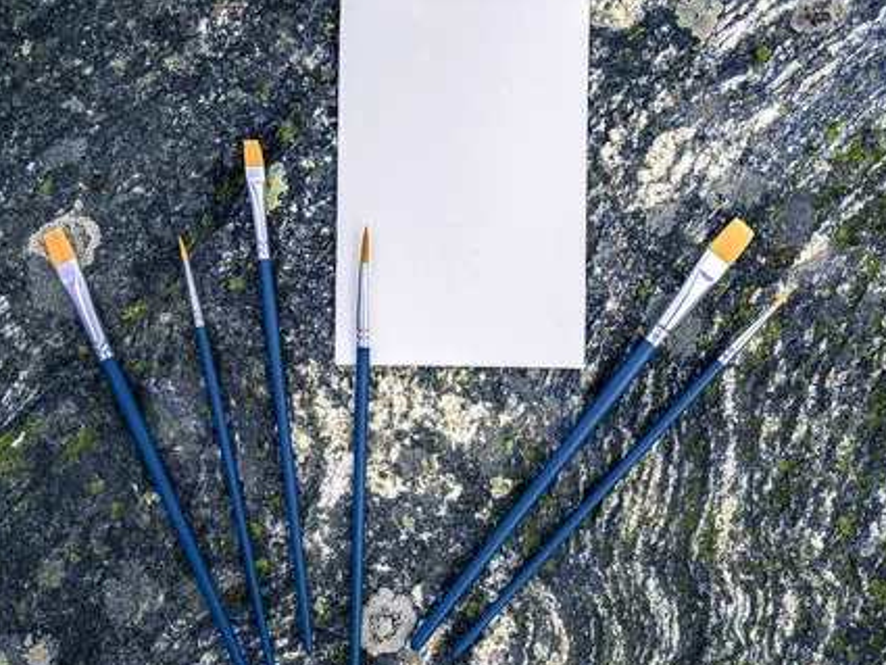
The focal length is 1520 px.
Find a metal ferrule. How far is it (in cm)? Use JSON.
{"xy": [84, 307], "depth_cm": 60.3}
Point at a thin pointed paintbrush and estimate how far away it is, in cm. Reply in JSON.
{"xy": [357, 482], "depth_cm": 60.2}
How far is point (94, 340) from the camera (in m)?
0.60
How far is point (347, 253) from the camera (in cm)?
62.0
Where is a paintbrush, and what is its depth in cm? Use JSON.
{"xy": [278, 372], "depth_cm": 60.2}
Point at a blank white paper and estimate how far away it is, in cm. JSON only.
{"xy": [461, 171], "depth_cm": 62.3}
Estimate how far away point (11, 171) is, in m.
0.62
